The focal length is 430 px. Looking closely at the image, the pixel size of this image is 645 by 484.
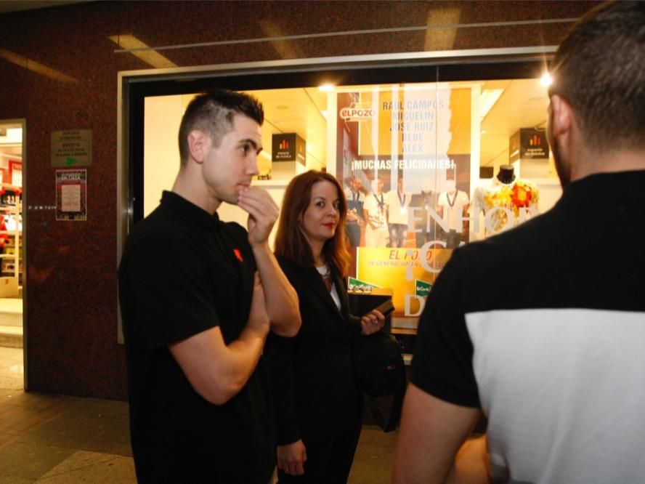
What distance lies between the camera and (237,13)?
356 centimetres

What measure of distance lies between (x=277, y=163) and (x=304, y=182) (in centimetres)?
522

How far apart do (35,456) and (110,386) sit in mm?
913

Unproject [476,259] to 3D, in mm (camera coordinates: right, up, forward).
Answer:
(257, -30, 720)

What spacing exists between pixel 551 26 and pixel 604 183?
3172mm

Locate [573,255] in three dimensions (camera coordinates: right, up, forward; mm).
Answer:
(390, -21, 671)

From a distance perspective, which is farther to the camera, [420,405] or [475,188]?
[475,188]

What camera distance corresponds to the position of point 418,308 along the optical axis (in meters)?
3.57

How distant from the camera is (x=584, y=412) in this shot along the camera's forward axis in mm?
686

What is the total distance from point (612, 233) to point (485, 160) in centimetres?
638

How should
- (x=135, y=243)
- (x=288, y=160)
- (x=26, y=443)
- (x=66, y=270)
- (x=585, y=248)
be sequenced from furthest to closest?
(x=288, y=160)
(x=66, y=270)
(x=26, y=443)
(x=135, y=243)
(x=585, y=248)

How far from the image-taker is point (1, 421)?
3501mm

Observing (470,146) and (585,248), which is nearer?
(585,248)

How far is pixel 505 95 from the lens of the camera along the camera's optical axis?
179 inches

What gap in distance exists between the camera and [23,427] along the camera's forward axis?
3405 mm

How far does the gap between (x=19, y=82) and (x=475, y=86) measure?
163 inches

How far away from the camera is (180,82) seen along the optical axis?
3.72 metres

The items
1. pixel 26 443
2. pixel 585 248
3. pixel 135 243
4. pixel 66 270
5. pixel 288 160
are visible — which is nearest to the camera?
pixel 585 248

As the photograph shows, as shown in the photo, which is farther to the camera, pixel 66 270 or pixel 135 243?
pixel 66 270

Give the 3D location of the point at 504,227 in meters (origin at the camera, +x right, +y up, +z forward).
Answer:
(1.45, 0.12, 3.45)

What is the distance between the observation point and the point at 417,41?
10.9 feet

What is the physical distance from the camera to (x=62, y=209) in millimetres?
3951

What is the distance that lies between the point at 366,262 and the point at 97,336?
8.25 ft
